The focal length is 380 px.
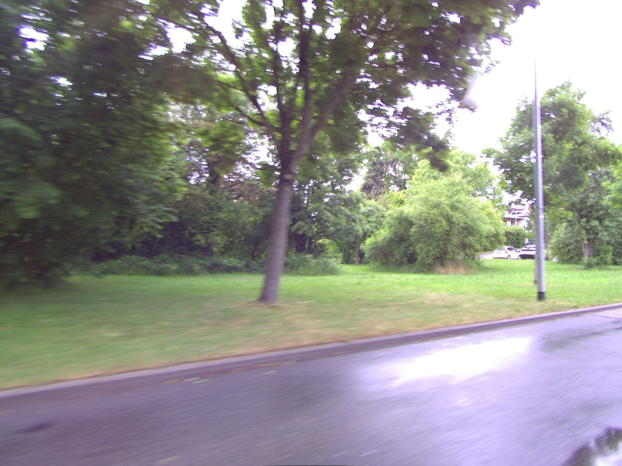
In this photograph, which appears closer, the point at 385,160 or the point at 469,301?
the point at 469,301

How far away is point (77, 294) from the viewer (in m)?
8.38

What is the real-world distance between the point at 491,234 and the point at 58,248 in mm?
24244

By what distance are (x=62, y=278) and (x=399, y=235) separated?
18.2 m

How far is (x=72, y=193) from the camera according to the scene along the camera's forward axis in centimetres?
873

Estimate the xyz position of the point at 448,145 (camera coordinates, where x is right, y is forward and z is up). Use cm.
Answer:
(311, 867, 191)

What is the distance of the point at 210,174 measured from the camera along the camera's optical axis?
17.5 meters

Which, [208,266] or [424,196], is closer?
[208,266]

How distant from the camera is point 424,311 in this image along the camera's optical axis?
7.23 metres

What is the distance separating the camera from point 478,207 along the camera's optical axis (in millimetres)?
26302

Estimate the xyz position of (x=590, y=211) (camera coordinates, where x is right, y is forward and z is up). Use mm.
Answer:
(16992, 23165, 1235)

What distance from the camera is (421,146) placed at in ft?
30.3

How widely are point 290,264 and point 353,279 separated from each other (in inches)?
226

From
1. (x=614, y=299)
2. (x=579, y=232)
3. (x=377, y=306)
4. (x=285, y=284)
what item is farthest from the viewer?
(x=579, y=232)

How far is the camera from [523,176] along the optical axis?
11.9 meters

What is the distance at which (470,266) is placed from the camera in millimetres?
22779

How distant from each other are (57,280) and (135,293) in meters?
2.56

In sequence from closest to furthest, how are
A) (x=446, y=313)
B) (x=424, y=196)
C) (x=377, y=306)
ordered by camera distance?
1. (x=446, y=313)
2. (x=377, y=306)
3. (x=424, y=196)

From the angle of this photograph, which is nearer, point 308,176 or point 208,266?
point 308,176

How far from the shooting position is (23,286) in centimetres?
929

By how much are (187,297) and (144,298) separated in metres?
0.89

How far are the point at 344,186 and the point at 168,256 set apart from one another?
10.3 m

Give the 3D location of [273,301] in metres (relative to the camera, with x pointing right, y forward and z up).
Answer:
(-0.78, 7.90, -1.35)
